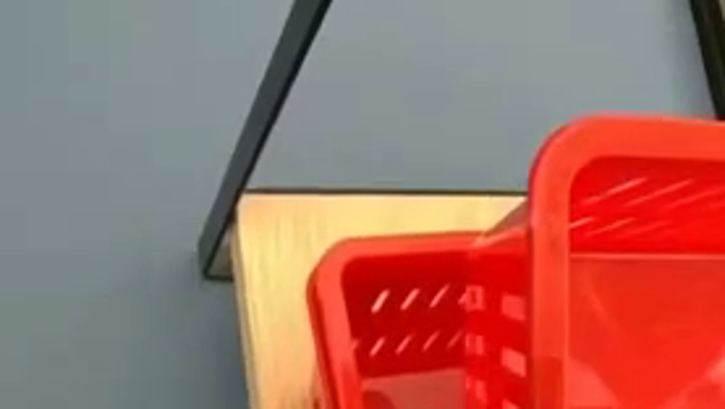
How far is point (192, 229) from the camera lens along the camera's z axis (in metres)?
0.278

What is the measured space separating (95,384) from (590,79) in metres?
0.237

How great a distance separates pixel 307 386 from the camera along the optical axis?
221mm

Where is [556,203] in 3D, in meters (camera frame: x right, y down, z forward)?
(0.021, 0.000, 0.089)

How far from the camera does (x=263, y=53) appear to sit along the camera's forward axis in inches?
12.45

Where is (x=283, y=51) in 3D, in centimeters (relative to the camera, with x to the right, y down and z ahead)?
(-1.5, -3.0, 17.5)

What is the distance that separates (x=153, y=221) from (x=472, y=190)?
11.2 cm

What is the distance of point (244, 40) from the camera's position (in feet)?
1.036

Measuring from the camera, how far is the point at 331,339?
0.537ft

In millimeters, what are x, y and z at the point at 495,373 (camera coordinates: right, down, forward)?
(24, 30, 148)

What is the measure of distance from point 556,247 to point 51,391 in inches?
7.66

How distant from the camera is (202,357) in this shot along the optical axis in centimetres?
26.1

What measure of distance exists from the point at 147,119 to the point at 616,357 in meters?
0.182

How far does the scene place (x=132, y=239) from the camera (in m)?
0.270

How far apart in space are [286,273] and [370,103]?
0.108 metres

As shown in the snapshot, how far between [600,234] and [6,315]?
0.580ft

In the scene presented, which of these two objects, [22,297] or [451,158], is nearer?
[22,297]

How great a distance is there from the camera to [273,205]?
0.784ft

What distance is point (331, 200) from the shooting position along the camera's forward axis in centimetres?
24.5
